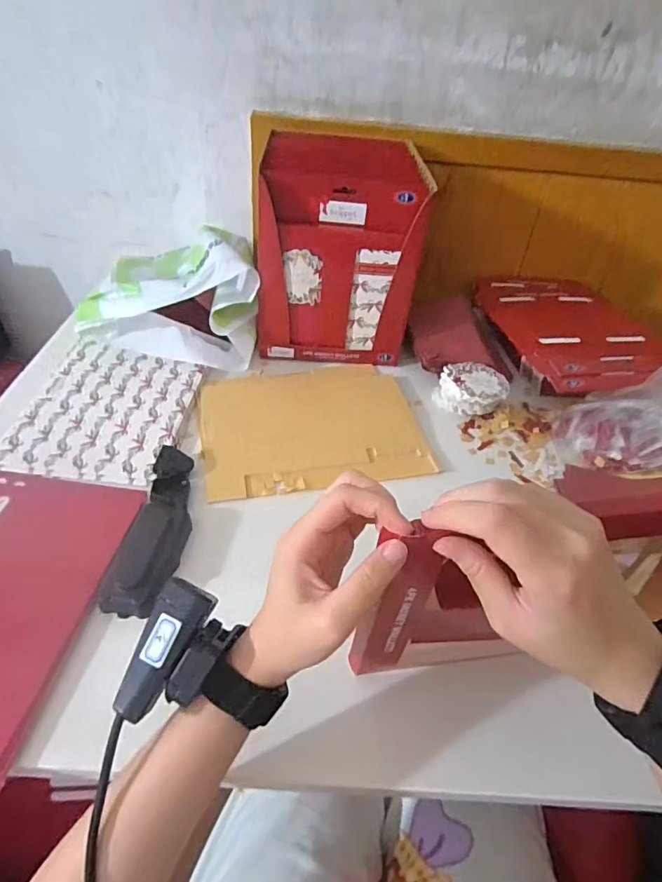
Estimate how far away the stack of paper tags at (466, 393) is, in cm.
64.3
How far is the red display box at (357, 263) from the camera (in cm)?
67.9
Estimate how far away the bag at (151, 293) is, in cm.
71.6
